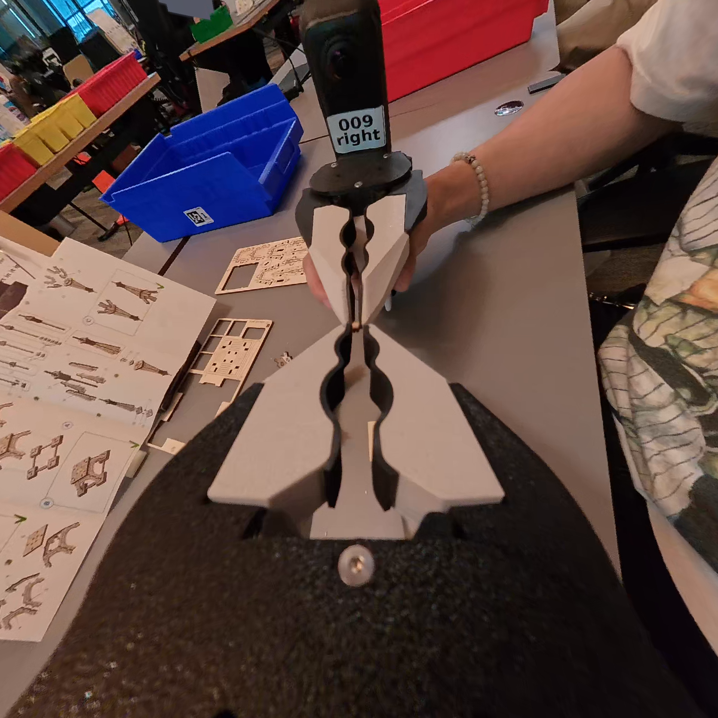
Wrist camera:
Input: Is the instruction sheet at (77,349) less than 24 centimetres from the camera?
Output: No.
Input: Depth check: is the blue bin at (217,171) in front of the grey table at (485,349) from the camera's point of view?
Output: No.
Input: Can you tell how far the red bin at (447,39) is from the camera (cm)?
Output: 49.8 centimetres.
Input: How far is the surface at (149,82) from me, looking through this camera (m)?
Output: 1.602 metres.
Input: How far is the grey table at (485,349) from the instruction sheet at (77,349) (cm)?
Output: 40.0 centimetres.
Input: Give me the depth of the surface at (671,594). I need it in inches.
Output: 7.4 inches.
